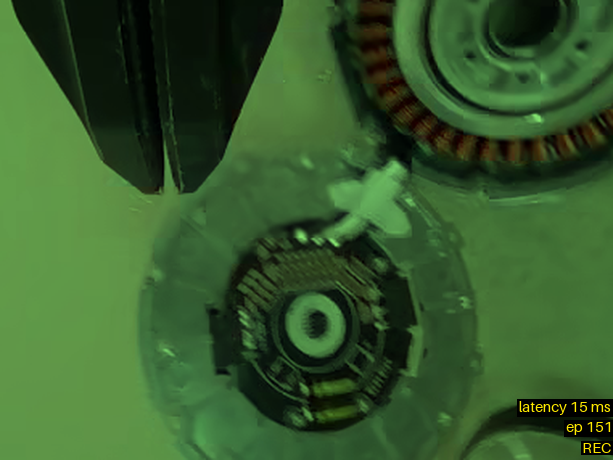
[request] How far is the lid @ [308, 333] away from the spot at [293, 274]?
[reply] 1.5 centimeters
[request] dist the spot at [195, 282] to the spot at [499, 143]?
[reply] 8.1 centimeters
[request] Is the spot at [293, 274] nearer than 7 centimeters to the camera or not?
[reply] No
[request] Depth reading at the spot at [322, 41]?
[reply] 17.2 centimeters
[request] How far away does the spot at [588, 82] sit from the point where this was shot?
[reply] 14.9 centimeters
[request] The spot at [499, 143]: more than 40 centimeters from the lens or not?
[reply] No
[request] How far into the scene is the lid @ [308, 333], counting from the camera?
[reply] 15.2 centimeters
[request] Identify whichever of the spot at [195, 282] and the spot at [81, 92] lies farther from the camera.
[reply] The spot at [195, 282]
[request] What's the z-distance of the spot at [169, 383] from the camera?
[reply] 13.3 centimeters
